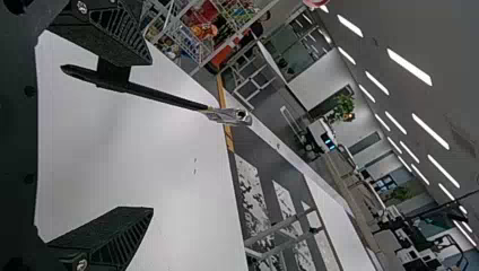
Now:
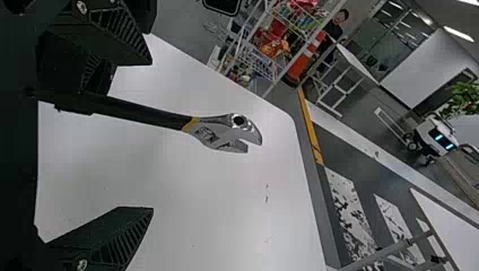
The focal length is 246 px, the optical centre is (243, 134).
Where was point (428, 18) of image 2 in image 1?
[329, 37]
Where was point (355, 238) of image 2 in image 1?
[254, 217]
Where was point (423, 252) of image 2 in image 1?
[302, 226]
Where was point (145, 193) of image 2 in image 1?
[74, 154]
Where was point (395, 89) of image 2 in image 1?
[298, 92]
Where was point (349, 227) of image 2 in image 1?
[250, 208]
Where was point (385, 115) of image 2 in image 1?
[288, 113]
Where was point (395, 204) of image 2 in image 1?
[288, 190]
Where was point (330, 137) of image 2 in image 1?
[241, 126]
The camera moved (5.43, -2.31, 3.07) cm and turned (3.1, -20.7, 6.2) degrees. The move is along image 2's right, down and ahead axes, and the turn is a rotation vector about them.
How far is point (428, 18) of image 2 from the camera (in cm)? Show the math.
Same point in image 1: (329, 37)
Lens distortion: small
Corrected for the turn = (329, 37) rotated by (-3.1, 20.7, -6.2) degrees = (431, 17)
Parallax in x = 431 - 428 = 3 px, too small to triangulate
Depth by eye: about 631.3 cm
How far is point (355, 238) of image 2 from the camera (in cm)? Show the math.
Same point in image 1: (254, 217)
Lens distortion: small
Corrected for the turn = (254, 217) rotated by (-3.1, 20.7, -6.2) degrees = (361, 234)
Parallax in x = 361 - 355 = 6 px, too small to triangulate
Depth by eye: about 189.4 cm
